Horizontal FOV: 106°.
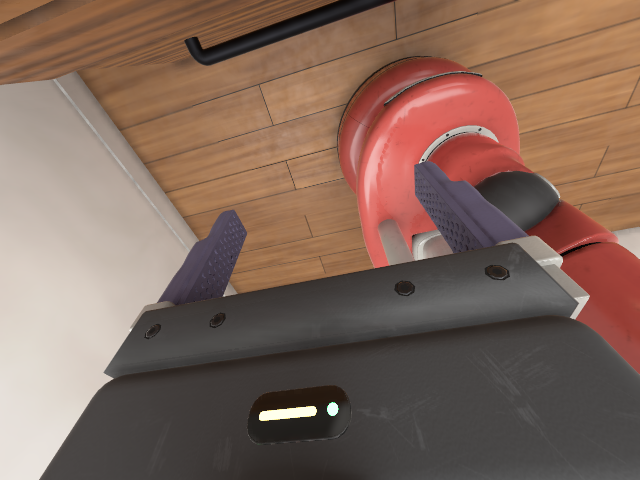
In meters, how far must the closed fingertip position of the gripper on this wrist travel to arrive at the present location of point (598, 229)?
0.328

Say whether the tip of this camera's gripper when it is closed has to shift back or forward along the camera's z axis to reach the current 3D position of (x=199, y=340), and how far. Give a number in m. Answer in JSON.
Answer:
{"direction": "back", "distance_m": 0.088}

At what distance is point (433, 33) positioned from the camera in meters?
0.715

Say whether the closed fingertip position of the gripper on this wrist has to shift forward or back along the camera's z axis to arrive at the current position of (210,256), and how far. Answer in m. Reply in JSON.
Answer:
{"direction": "back", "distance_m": 0.032}

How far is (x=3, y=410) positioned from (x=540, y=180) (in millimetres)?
1049

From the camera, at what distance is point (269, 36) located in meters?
0.268

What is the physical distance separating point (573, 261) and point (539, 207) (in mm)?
89

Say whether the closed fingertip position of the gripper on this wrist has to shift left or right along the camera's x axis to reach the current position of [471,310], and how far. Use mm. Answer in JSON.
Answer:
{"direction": "right", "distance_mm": 30}

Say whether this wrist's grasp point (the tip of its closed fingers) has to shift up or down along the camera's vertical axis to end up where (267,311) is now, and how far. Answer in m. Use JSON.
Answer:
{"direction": "down", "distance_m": 0.043}

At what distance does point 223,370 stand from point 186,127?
3.391 feet

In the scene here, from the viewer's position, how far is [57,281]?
0.620m

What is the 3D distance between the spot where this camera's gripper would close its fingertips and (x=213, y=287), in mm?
79

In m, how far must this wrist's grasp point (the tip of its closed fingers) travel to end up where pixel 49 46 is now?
0.337

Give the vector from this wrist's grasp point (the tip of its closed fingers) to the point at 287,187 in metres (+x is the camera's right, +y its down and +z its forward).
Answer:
(-0.138, -0.197, 0.866)

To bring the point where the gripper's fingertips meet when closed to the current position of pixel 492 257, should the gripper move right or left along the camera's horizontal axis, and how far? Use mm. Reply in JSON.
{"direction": "right", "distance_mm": 40}

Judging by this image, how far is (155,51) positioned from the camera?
0.511 metres

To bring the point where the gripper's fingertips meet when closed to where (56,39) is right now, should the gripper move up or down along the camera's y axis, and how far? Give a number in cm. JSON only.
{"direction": "up", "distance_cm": 16.9}

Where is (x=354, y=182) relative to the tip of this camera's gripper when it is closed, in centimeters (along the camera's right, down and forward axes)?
(11.6, -17.3, 67.7)

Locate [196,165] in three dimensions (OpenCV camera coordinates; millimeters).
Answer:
(-489, -295, 957)

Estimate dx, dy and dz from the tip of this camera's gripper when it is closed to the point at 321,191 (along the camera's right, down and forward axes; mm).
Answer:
(5, -183, 878)
